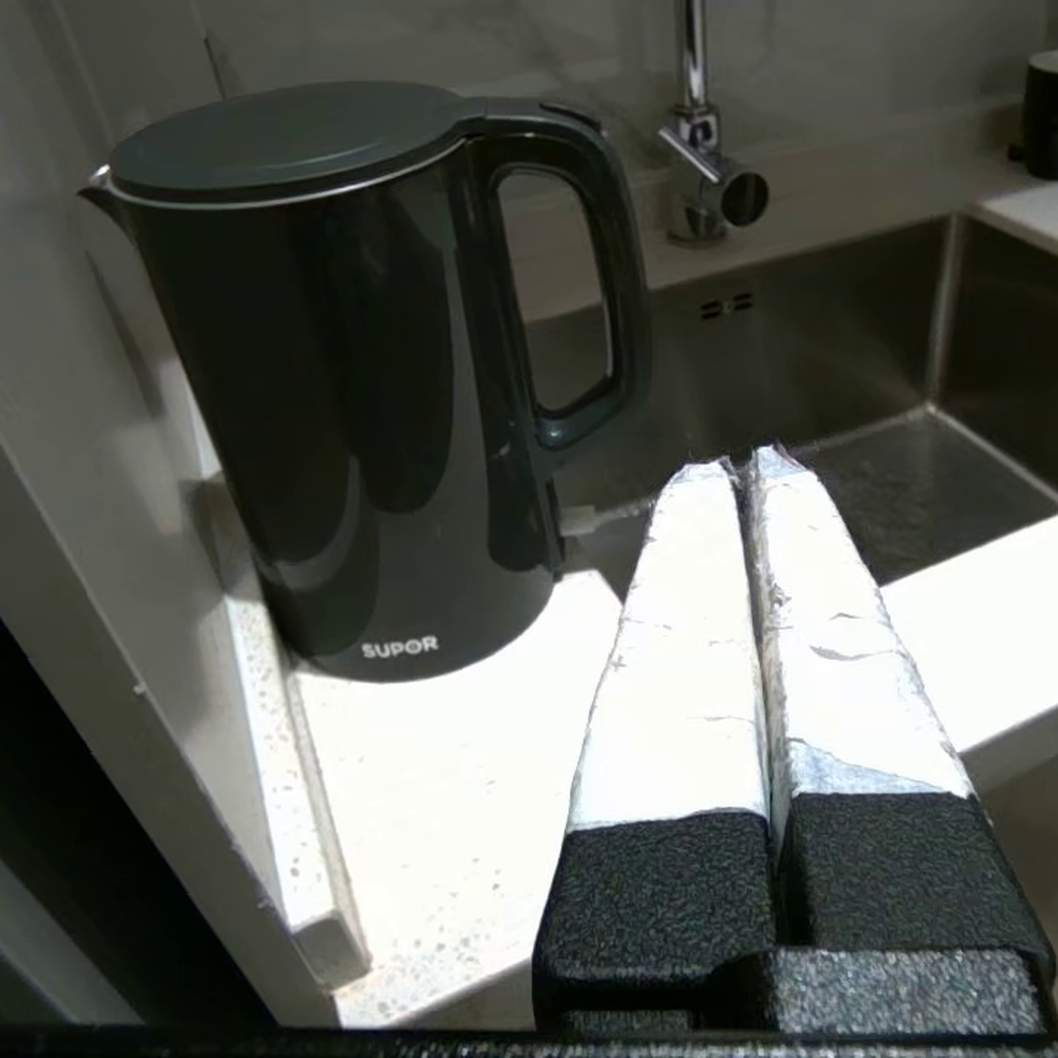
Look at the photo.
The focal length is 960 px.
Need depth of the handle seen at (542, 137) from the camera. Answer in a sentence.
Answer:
It's about 34.2 centimeters away.
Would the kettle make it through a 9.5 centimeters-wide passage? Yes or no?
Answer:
no
